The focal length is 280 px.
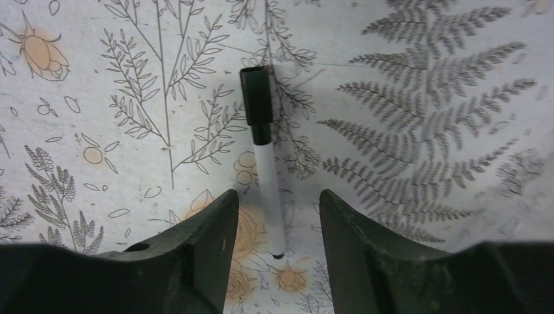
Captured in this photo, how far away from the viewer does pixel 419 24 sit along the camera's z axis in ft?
0.39

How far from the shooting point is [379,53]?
0.407ft

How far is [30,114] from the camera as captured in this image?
0.426 ft

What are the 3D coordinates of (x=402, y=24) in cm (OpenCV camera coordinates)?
(5.2, -5.8, 11.9)

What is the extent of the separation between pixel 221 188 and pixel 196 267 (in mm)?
75

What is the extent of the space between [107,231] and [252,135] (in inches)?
4.11

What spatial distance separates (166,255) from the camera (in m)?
0.06

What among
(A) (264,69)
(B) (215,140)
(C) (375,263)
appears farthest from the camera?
(B) (215,140)

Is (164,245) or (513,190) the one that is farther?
(513,190)

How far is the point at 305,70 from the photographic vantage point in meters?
0.13

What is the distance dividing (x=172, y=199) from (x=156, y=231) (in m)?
0.03

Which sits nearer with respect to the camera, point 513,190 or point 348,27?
point 348,27

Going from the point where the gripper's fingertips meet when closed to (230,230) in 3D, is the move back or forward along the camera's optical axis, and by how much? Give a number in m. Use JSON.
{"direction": "back", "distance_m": 0.024}

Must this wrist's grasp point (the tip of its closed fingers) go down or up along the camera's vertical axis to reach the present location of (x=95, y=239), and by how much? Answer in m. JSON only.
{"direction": "down", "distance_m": 0.027}

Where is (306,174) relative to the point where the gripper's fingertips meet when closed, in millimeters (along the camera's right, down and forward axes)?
(15, -11, -1)

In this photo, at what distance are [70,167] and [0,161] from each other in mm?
33

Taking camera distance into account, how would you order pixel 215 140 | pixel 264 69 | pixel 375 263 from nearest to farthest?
pixel 375 263, pixel 264 69, pixel 215 140

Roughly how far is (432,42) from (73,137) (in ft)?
0.56

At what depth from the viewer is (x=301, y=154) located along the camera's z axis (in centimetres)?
14.3

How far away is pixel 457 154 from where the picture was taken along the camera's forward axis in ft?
0.48

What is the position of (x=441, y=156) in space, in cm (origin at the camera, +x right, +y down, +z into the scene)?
(8.4, -0.2, 14.6)

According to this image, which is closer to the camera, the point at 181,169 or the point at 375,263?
the point at 375,263

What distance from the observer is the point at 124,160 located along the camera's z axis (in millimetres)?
141

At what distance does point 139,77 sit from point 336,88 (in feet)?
0.29

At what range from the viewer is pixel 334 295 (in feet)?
0.36

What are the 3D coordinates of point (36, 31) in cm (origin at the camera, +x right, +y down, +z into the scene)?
(-10.1, -5.3, 11.6)

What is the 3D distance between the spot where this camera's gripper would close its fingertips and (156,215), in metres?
0.07
